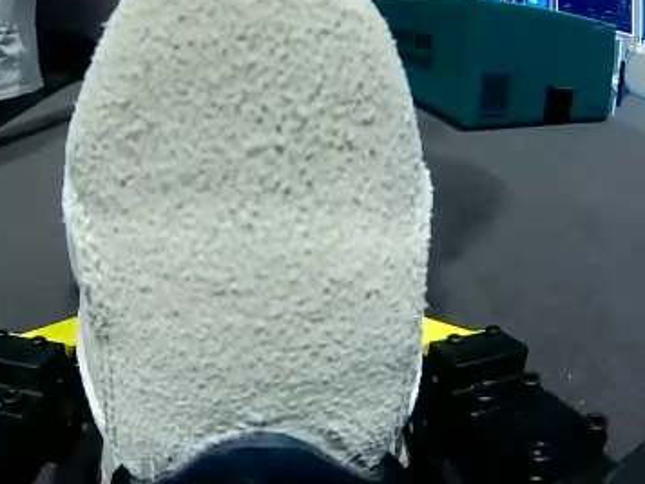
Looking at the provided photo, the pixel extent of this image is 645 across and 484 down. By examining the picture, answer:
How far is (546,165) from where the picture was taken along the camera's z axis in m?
0.306

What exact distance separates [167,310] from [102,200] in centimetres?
2.2

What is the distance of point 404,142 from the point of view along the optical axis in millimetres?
67

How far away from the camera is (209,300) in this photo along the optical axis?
2.38 inches

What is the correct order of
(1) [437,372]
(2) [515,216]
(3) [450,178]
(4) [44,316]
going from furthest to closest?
(3) [450,178] > (2) [515,216] > (4) [44,316] > (1) [437,372]

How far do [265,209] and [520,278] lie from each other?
171 millimetres

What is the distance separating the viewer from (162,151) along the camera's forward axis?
5.6 cm

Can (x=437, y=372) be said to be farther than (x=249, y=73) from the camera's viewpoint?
Yes

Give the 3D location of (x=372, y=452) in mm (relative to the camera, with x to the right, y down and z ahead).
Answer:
(12, 45, 73)

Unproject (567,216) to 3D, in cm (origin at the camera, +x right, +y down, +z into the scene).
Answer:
(17.5, -0.9, 23.2)

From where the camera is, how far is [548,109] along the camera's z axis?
396 mm

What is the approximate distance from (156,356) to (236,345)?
0.014m

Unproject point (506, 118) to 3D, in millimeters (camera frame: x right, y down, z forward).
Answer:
(213, -127, 384)

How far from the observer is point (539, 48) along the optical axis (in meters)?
0.348

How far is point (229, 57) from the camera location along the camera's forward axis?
54mm

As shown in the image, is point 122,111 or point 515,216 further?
point 515,216

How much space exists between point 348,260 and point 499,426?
0.044m

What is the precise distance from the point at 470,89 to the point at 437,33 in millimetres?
83

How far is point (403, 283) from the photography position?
0.229 feet

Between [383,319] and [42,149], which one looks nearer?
[383,319]

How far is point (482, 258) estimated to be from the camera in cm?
19.9

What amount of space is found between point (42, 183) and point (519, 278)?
0.357 meters

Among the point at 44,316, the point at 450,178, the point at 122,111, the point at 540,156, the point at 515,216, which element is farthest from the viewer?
the point at 540,156
